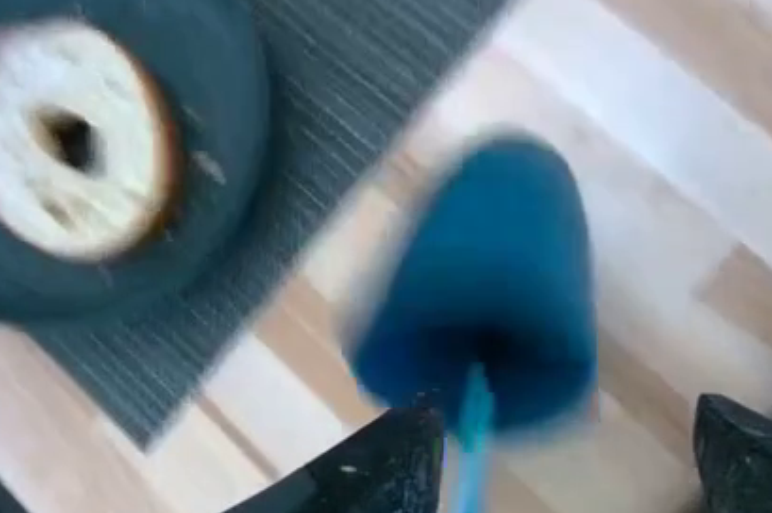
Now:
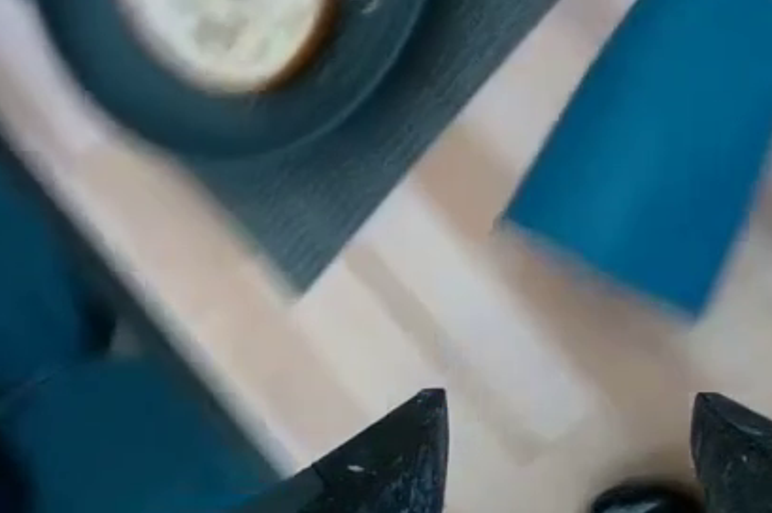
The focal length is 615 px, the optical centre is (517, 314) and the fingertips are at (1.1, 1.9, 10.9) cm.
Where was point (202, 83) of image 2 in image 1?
[55, 252]
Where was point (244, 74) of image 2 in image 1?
[93, 242]
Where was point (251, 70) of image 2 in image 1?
[100, 239]
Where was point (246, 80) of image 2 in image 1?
[95, 247]
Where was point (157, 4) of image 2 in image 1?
[11, 185]
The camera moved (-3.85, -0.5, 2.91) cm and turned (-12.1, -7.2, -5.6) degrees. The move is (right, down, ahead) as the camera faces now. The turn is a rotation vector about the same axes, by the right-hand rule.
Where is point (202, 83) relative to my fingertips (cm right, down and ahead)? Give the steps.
Same point in image 1: (55, 252)
Lens distortion: too large to triangulate
Estimated depth ≈ 25.9 cm
Right of the camera ≈ -13.4 cm
Down from the camera ≈ -9.8 cm
From the fingertips = (right, down, depth) − fingertips = (-13.4, -9.8, 25.9) − (1.1, 1.9, 10.9) = (-14.5, -11.7, 15.0) cm
Between the fingers? no
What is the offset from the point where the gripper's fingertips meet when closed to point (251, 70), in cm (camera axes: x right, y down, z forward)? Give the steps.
Same point in image 1: (100, 239)
Lens distortion: too large to triangulate
Estimated depth ≈ 24.5 cm
Right of the camera = (x − centre x) × depth ÷ focal length = (251 − 517) × 24.5 ÷ 615 = -10.6 cm
Down from the camera = (y − centre y) × depth ÷ focal length = (70 − 314) × 24.5 ÷ 615 = -9.7 cm
From the fingertips = (right, down, depth) − fingertips = (-10.6, -9.7, 24.5) − (1.1, 1.9, 10.9) = (-11.7, -11.6, 13.6) cm
Between the fingers? no
